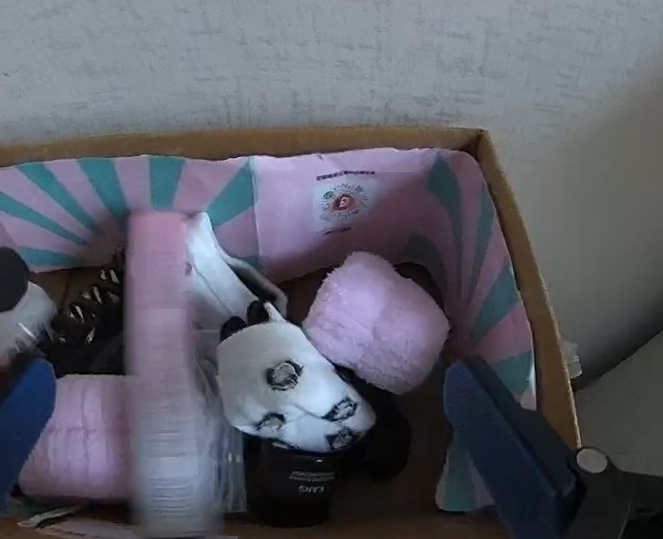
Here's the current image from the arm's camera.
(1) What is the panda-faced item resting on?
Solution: The panda-faced item is on top of a black container.
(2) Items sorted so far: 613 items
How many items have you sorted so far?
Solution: 613 items
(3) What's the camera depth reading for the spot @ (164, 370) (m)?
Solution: 0.156
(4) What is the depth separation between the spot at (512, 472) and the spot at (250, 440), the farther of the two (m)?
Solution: 0.088
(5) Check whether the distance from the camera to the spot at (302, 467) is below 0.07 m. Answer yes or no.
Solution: no
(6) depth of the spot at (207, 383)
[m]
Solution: 0.164
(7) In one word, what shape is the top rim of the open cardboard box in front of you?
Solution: Rectangular
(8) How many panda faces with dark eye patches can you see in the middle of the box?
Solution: Just one
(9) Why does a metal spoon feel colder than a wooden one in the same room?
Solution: Metal conducts heat away from your hand faster than wood does.
